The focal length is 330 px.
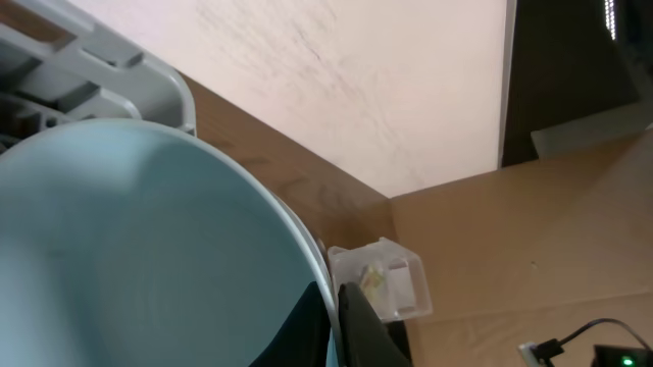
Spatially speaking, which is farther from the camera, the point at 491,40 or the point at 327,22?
the point at 491,40

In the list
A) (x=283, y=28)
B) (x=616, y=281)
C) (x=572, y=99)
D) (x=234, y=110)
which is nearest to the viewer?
(x=283, y=28)

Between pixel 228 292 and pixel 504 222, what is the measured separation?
105.2 cm

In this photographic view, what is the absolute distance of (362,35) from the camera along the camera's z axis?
14.77 inches

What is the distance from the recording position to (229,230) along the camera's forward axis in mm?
127

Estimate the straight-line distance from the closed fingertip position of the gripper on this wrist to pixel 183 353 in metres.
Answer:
0.074

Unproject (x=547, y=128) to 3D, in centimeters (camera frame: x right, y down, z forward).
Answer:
(67.8, -17.1, 102.2)

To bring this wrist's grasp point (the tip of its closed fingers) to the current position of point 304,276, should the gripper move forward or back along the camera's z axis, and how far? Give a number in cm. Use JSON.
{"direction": "forward", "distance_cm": 2.2}

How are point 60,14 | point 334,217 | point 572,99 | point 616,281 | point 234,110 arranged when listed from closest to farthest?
1. point 60,14
2. point 234,110
3. point 334,217
4. point 572,99
5. point 616,281

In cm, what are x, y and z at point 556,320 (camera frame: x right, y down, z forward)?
(62.6, 37.7, 90.4)

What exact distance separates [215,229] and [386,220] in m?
0.939

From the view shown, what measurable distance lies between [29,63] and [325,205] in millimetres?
501

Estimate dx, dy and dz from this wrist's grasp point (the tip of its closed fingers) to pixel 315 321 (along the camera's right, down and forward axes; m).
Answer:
(-0.002, -0.005, -0.025)

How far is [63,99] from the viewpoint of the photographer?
221 millimetres

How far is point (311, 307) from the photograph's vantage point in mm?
75

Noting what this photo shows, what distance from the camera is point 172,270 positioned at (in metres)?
0.131

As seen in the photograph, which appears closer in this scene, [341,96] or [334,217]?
[341,96]

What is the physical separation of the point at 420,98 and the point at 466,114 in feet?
0.480

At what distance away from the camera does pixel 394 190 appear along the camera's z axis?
41.84 inches

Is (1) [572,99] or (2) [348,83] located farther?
(1) [572,99]

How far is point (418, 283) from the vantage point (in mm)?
779

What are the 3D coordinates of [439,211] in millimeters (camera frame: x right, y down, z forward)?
(358, 90, 1079)

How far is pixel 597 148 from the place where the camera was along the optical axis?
0.964 metres

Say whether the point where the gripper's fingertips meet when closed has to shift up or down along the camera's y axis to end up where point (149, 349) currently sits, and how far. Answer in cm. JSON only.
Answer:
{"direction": "down", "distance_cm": 3.2}

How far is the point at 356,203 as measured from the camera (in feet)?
2.700

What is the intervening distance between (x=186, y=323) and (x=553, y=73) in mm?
754

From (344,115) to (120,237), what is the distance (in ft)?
1.473
